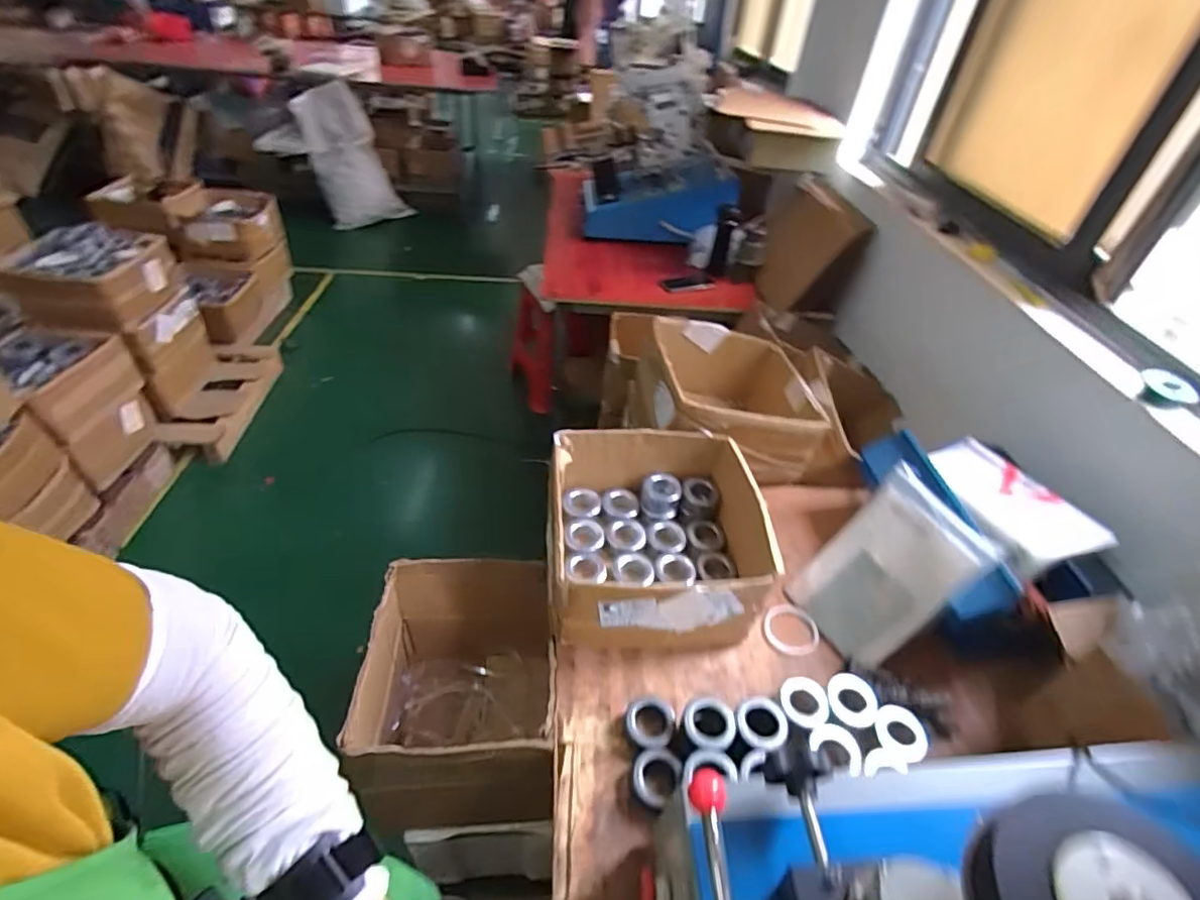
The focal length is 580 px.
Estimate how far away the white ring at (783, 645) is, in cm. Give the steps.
Opposite edges: (762, 631), (819, 631)
Real span ≈ 9.4 cm
Apparent span = 819 - 762 = 57 px
Distance = focal length * real span / apparent span = 580 * 9.4 / 57 = 95.6 cm
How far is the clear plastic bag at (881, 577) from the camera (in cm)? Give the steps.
Opposite edges: (951, 511), (830, 644)
Real span ≈ 28.5 cm
Apparent span = sqrt((951 - 830)^2 + (644 - 511)^2) = 180 px
Distance = focal length * real span / apparent span = 580 * 28.5 / 180 = 91.8 cm
